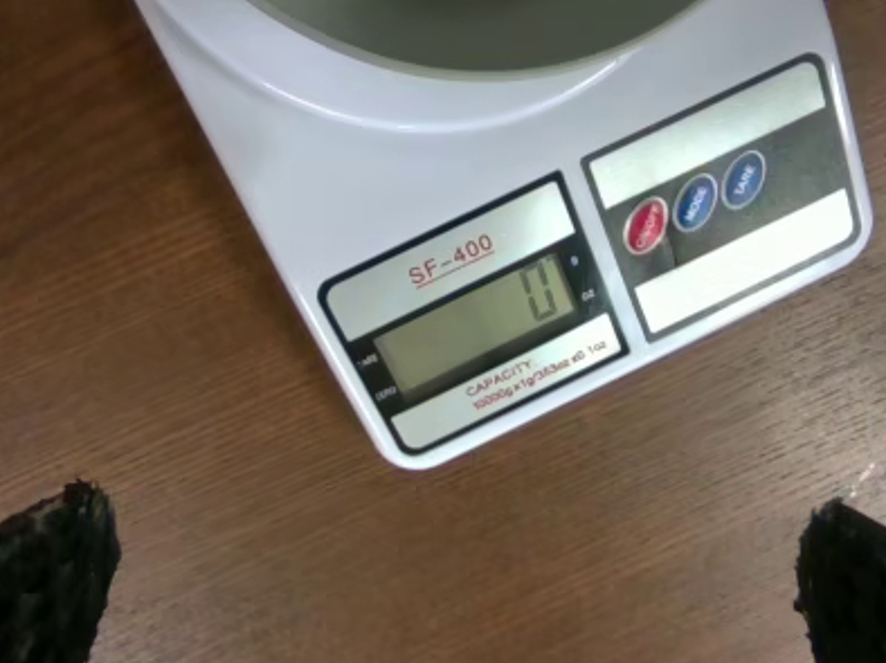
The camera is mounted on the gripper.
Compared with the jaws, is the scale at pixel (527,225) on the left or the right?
right
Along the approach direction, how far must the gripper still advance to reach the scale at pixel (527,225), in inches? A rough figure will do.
4 in
